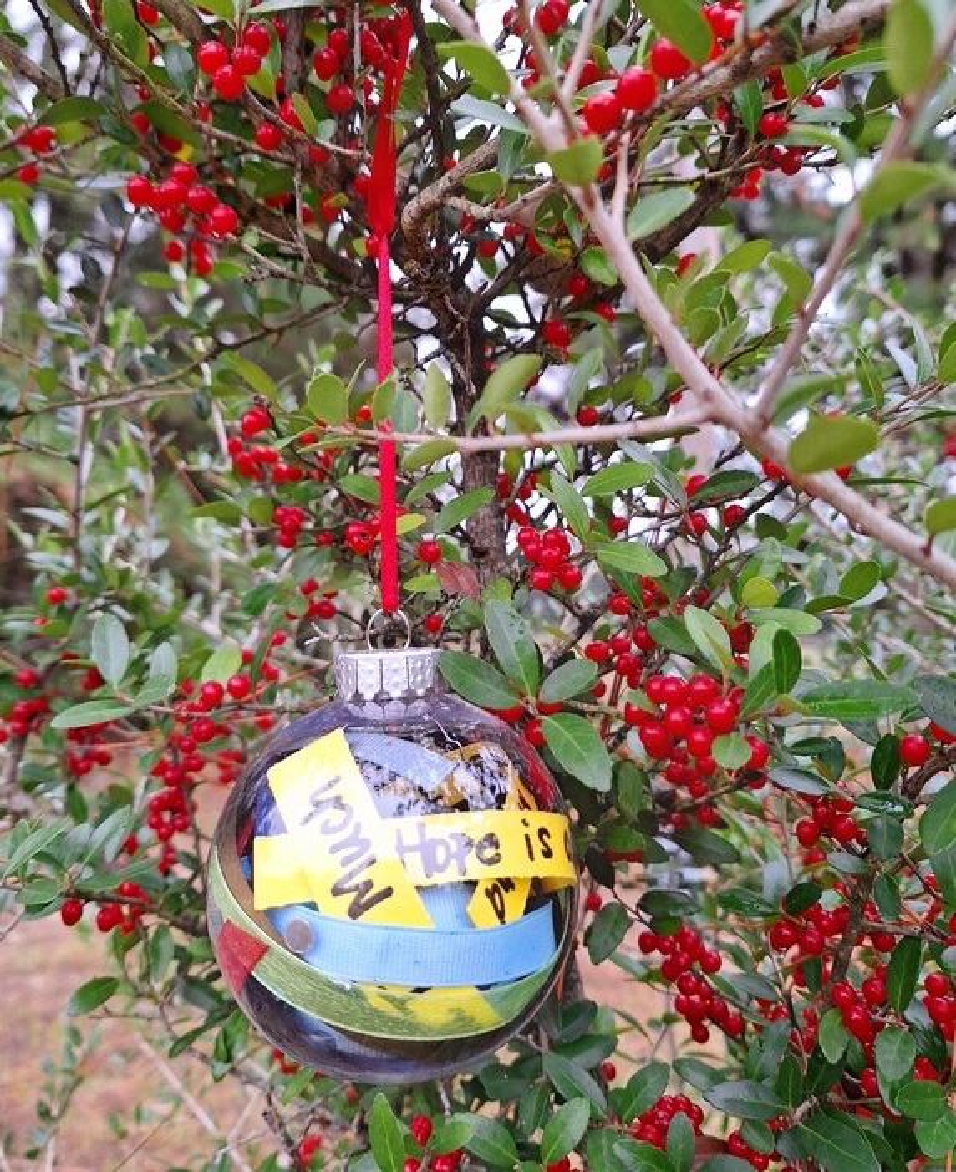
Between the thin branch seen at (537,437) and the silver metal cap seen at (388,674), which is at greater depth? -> silver metal cap
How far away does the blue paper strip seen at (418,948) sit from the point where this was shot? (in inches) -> 12.4
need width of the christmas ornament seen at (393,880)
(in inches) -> 3.1
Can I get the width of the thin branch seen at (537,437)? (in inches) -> 0.1
